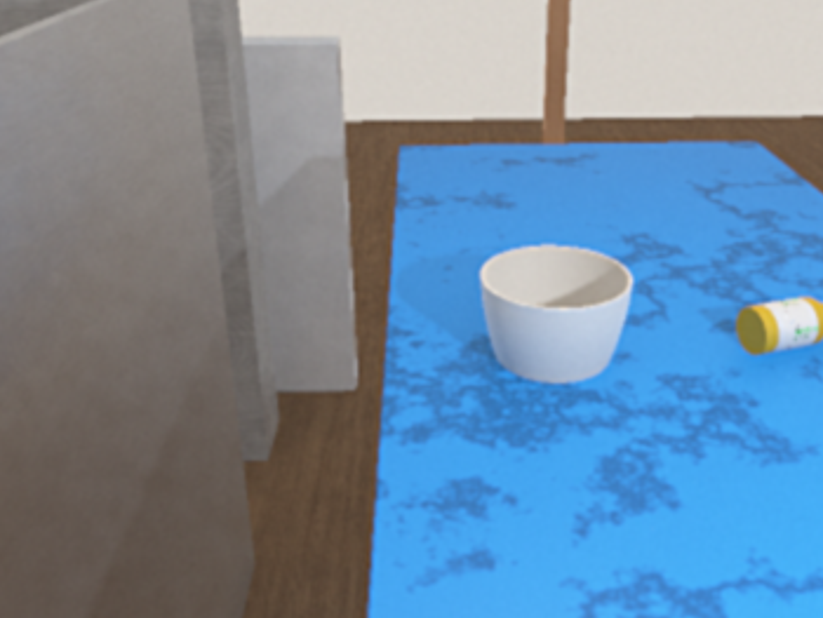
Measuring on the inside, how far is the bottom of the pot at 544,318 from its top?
3.2 inches
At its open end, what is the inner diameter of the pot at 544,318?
5.5 inches
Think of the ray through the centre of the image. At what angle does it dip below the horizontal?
27 deg
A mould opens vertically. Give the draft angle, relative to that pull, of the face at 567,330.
6 deg
